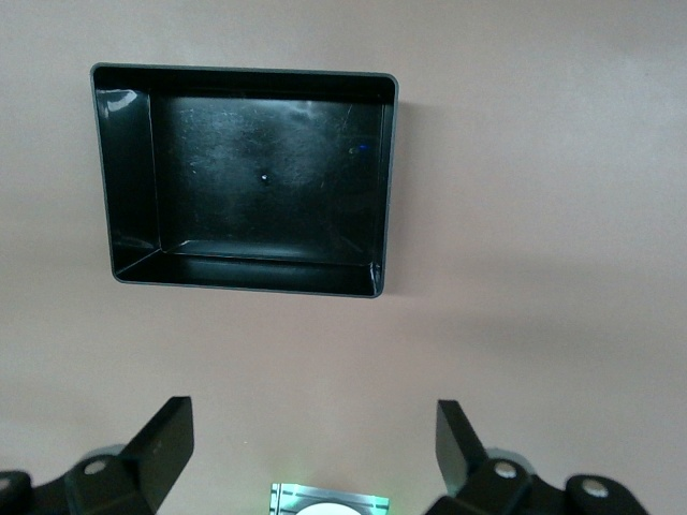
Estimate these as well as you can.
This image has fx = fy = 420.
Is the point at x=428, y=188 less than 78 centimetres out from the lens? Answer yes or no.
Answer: yes
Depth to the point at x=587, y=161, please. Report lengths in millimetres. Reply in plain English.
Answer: The distance between the lens and the point at x=587, y=161 is 523 millimetres.
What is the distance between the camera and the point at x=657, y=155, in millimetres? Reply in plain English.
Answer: Measured from the camera, the point at x=657, y=155 is 517 millimetres away.
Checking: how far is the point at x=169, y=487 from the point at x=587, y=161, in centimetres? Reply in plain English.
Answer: From the point at x=169, y=487 to the point at x=587, y=161 it is 57.0 centimetres.
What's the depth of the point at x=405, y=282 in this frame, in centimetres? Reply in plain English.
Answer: Looking through the camera, the point at x=405, y=282 is about 57.8 centimetres away.
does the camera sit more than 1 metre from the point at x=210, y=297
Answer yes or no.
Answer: no
